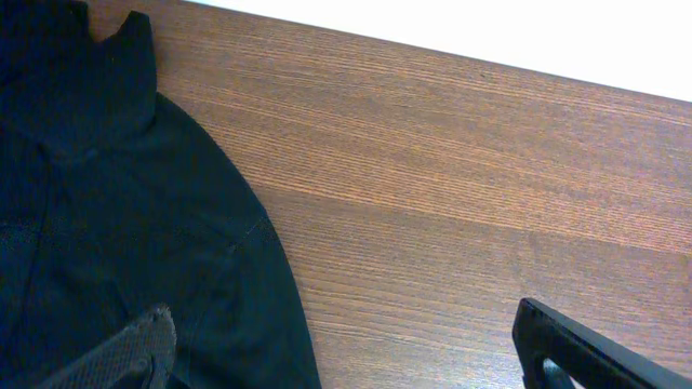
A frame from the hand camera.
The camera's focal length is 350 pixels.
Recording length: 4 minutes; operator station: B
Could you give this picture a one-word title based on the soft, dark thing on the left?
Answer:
Fabric
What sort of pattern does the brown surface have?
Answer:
It has a streaky wood grain running along its length.
Distance, the black garment at (x=108, y=216) to the spot at (x=488, y=374)? A rough figure will do.
Answer:
about 12 inches
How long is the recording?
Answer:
The recording is 4 minutes long.
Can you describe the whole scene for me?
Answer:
A dark piece of cloth, which looks like a garment, lies on the left side of a brown wood-grain surface. A bright white area runs along the top beyond the surface's edge, and two dark gripper fingertips show at the bottom corners.
the depth at the spot at (x=239, y=70)? A rough figure will do.
Answer:
about 12 inches
Depth estimate for the black garment at (x=108, y=216), please. A rough figure will do.
Answer:
about 10 inches
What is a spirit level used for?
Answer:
A spirit level is used to check whether a surface is perfectly horizontal or vertical.
